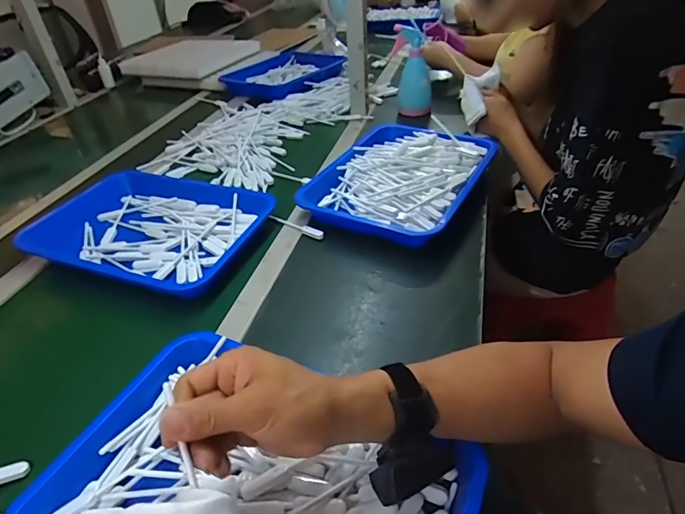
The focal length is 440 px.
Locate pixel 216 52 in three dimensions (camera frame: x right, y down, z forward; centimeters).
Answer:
(-43.1, -69.9, 153.5)

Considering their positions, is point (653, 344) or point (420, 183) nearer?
point (653, 344)

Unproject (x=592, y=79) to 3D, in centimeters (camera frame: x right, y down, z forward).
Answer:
(66.8, -47.2, 119.8)

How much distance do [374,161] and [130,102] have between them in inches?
44.12

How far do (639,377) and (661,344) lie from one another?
1.04 inches

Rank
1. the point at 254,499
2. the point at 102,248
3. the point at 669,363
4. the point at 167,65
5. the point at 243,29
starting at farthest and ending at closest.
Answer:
the point at 243,29 > the point at 167,65 > the point at 102,248 > the point at 254,499 > the point at 669,363

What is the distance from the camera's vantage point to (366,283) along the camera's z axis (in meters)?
0.638

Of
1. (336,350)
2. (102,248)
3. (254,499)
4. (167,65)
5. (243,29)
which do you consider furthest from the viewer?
(243,29)

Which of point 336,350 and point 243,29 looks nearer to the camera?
point 336,350

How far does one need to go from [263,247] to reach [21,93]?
0.914m

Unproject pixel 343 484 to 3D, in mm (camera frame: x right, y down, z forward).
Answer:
(1, 198, 375)

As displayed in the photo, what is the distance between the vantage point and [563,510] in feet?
3.505

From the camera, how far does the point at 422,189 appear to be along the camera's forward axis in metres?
0.745

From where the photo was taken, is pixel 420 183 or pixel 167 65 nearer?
pixel 420 183

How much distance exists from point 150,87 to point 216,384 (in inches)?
55.71

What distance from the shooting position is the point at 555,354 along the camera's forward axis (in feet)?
1.312

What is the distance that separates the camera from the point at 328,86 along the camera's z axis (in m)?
1.281

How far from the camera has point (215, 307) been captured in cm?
77.6

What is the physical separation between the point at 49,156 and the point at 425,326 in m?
1.225

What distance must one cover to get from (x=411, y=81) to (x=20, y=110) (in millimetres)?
1027

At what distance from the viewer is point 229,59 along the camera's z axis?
1558 mm

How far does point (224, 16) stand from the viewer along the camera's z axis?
84.19 inches

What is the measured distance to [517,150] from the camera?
94.2cm
